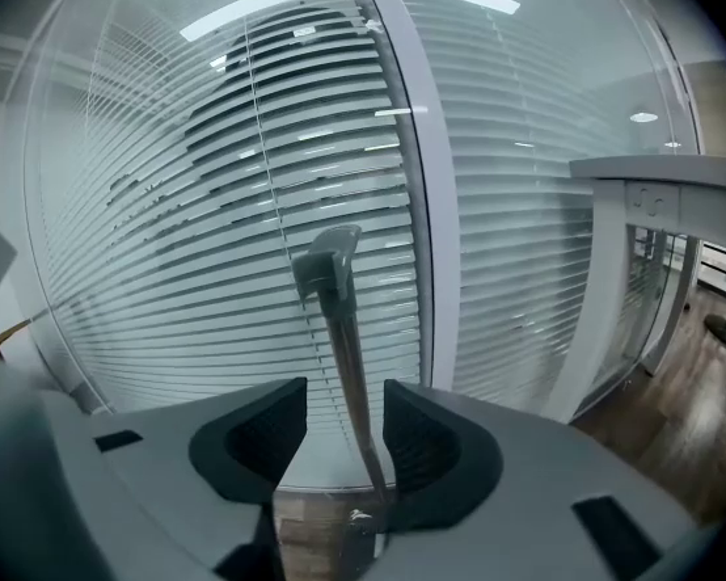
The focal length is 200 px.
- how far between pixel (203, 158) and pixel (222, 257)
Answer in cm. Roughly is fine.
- 13 centimeters.
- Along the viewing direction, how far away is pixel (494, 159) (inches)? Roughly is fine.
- 7 inches.
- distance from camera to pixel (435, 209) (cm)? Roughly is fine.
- 18 centimeters.
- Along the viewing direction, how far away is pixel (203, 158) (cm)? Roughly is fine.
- 17 centimeters.
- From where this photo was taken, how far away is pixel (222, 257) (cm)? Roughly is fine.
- 21 centimeters.
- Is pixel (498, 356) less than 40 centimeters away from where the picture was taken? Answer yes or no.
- Yes.
